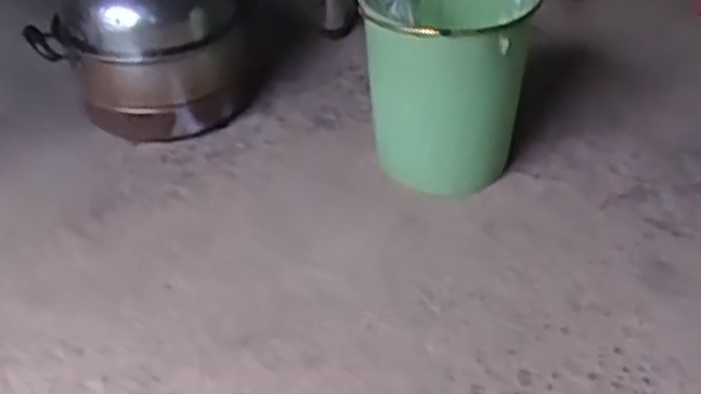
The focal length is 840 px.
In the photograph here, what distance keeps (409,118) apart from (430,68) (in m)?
0.096

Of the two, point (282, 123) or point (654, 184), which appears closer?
point (654, 184)

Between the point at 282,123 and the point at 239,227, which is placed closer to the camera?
the point at 239,227

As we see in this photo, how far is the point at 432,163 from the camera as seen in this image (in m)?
1.167

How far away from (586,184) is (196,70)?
23.98 inches

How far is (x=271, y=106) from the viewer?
1.422 metres

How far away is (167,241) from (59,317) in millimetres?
176

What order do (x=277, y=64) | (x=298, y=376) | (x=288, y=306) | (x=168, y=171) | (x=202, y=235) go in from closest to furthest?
(x=298, y=376), (x=288, y=306), (x=202, y=235), (x=168, y=171), (x=277, y=64)

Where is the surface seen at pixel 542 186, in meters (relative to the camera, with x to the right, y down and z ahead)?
(0.278, -0.015, 1.209)

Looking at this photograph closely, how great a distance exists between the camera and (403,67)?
1.069 m

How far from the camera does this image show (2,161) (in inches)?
52.61

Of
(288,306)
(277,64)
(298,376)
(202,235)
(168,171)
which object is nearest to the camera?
(298,376)

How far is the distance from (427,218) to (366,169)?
169mm

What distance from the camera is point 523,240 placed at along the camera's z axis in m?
1.132

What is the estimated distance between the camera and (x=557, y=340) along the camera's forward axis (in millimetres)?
977

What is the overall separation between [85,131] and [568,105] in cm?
87.2

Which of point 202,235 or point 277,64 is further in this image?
point 277,64

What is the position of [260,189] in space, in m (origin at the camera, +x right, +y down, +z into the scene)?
(-0.131, -0.010, 1.245)

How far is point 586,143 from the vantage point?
127.1cm

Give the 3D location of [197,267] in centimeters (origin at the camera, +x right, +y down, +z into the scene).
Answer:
(-19.7, 9.2, 110.1)

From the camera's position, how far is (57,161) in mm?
1342

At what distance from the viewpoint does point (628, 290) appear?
1.041 metres

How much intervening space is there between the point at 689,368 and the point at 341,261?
17.52 inches
